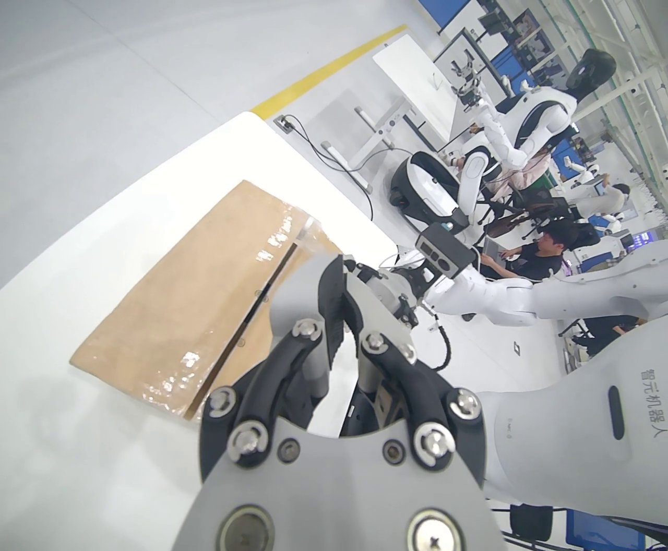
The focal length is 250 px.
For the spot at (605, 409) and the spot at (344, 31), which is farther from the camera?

The spot at (344, 31).

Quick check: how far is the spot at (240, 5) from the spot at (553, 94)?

229 cm.

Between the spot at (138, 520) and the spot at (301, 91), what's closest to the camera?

The spot at (138, 520).

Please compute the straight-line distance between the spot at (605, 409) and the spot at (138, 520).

66 cm.

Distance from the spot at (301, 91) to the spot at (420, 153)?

104 cm.

